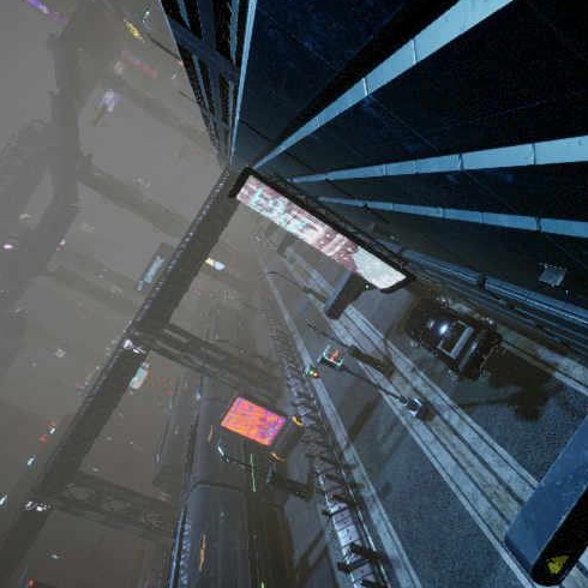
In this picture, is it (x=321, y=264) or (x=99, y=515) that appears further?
(x=321, y=264)

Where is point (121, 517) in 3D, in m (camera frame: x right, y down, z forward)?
(-12.71, 16.39, 30.52)

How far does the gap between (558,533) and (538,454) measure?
6677 millimetres

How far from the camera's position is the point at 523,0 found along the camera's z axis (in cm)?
123

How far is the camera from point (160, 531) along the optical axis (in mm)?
31405

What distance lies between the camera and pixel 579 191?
2.20 metres

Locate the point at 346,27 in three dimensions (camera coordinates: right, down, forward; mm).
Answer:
(290, -1486, 1998)

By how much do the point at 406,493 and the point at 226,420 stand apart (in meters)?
17.6

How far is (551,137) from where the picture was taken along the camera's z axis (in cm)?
205

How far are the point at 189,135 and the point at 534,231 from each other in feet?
246

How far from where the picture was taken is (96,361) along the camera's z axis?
7780 centimetres

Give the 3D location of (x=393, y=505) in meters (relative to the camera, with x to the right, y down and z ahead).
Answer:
(3.85, 8.06, 15.46)

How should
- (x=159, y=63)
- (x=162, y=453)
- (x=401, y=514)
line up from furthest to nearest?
(x=159, y=63)
(x=162, y=453)
(x=401, y=514)

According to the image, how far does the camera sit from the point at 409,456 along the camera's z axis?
15849 mm

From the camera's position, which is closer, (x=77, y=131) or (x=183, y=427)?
(x=183, y=427)

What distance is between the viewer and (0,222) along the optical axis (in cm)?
6827

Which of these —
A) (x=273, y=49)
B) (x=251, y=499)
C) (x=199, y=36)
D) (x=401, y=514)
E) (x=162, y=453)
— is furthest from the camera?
(x=162, y=453)

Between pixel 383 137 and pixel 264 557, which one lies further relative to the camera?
pixel 264 557

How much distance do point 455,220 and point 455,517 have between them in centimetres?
1217

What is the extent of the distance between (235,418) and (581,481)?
87.4ft

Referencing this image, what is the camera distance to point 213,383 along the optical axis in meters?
32.9

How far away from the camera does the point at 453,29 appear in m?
1.59

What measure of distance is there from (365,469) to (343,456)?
2.00m
